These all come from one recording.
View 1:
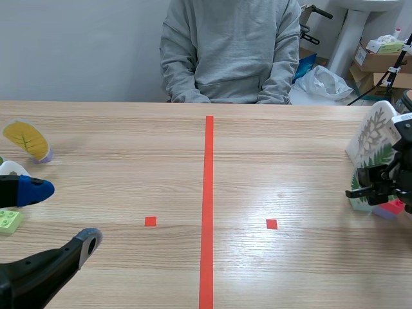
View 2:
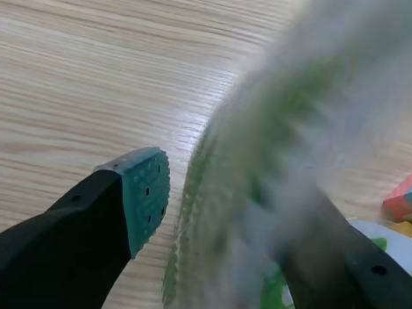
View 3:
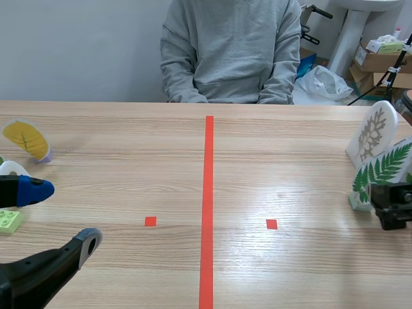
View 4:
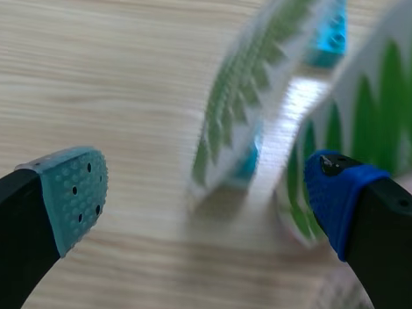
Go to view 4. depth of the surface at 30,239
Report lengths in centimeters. 9.3
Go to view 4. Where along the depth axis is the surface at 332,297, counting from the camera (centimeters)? 19.1
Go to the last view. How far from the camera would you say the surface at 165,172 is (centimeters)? 21.9
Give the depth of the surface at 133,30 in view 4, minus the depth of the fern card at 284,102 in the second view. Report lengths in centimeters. 6.8
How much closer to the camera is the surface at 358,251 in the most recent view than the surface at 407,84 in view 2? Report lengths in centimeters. 9.4
